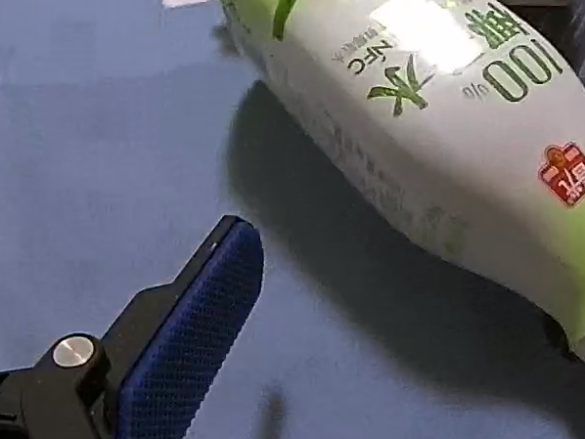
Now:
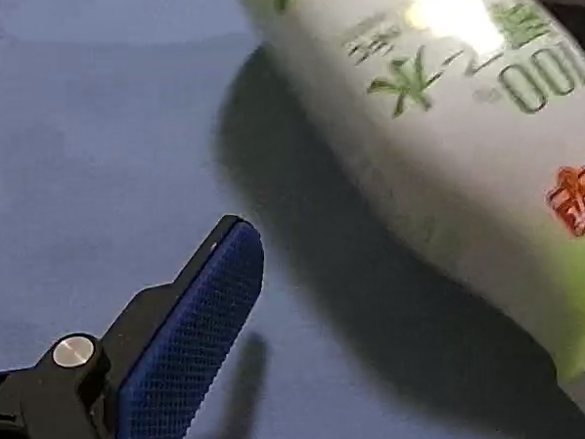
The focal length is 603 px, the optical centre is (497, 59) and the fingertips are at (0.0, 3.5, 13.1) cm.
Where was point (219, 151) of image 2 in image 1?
[230, 171]
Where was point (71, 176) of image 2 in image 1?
[79, 202]
